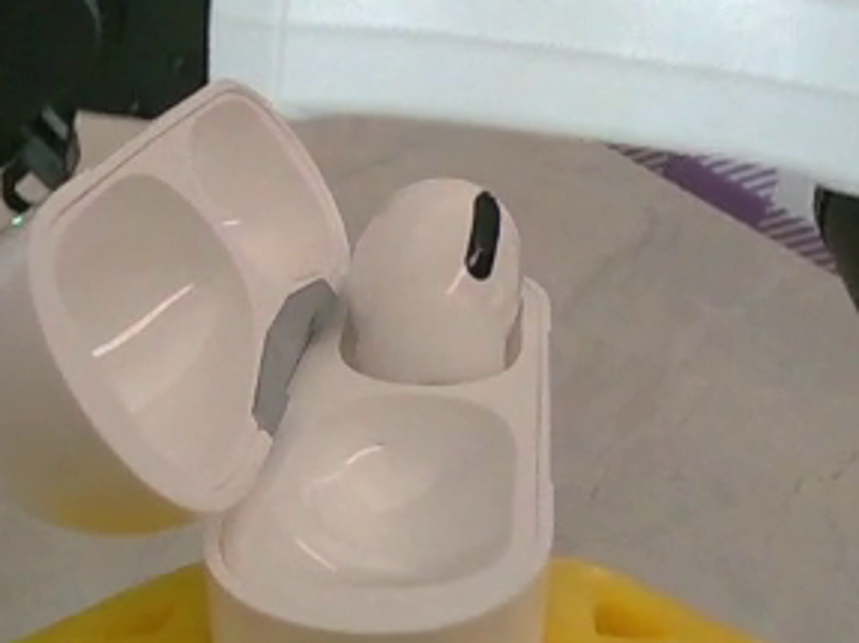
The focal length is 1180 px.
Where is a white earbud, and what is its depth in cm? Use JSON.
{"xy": [435, 279], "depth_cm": 9.4}
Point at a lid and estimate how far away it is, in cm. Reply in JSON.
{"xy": [130, 333], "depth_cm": 7.6}
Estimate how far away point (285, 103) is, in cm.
28.2
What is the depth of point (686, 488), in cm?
57.9
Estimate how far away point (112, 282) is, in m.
0.08
